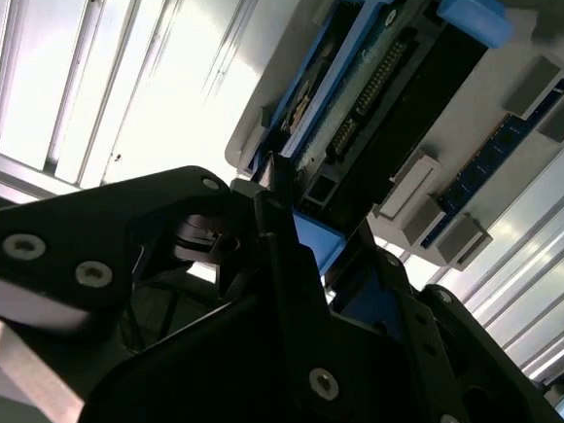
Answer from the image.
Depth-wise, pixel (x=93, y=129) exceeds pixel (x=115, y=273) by 8.0 inches.
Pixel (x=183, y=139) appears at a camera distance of 10.8 inches.
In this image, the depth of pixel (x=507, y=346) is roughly 15.0 inches.
